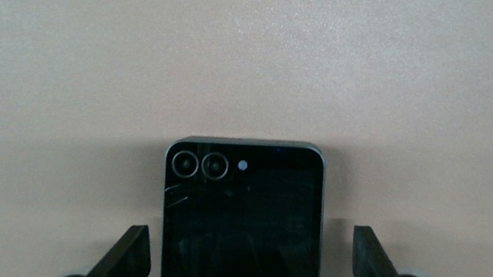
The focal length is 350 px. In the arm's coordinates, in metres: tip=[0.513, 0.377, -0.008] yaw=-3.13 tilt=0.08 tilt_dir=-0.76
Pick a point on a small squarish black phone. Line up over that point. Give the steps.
Small squarish black phone: at (243, 228)
Going straight down, the gripper lands at: (251, 234)
Error right in the picture ≈ -0.001 m
Error up in the picture ≈ 0.011 m
Picture right, in the arm's axes = (cos(yaw), sin(yaw)) = (cos(-3.13), sin(-3.13)) = (-1.000, -0.012)
Picture up, in the arm's axes = (-sin(yaw), cos(yaw)) = (0.012, -1.000)
Move = error right × picture right + error up × picture up = -0.001 × (-1.000, -0.012) + 0.011 × (0.012, -1.000) = (0.001, -0.011) m
New position = tip + move = (0.513, 0.377) + (0.001, -0.011) = (0.514, 0.366) m
Length of the move = √(0.001² + (-0.011)²) = 0.011 m
Lined up already (within 0.02 m)? 0.011 < 0.02, so yes
